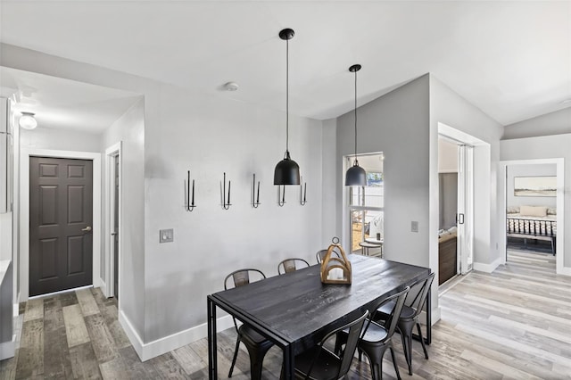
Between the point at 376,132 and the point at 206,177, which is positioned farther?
the point at 376,132

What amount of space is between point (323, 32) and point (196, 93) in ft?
4.73

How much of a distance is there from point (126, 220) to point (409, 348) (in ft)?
10.1

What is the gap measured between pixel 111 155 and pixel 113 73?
5.89 ft

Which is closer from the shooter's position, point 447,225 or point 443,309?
point 443,309

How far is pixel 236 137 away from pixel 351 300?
2.15 m

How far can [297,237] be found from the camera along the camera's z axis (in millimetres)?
4047

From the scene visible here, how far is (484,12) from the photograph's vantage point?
7.74 ft

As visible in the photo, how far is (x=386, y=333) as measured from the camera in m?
2.19

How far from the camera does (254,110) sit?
352 centimetres

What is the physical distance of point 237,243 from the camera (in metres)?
3.35

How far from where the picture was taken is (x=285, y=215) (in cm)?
388

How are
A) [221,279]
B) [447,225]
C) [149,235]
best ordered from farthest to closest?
[447,225] > [221,279] > [149,235]

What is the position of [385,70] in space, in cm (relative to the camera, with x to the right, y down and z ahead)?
(107, -127, 307)

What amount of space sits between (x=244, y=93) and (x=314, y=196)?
1.85 m

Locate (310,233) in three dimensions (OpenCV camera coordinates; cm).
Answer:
(36, 64, 423)

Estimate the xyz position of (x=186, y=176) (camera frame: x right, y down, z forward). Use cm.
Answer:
(-101, -14, 293)

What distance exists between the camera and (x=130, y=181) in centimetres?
302

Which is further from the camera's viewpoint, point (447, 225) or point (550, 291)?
point (447, 225)

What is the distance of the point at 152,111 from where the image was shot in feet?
8.92

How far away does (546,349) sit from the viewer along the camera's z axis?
110 inches

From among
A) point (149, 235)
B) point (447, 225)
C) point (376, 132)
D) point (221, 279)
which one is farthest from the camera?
point (447, 225)

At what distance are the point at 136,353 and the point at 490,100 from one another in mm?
5676
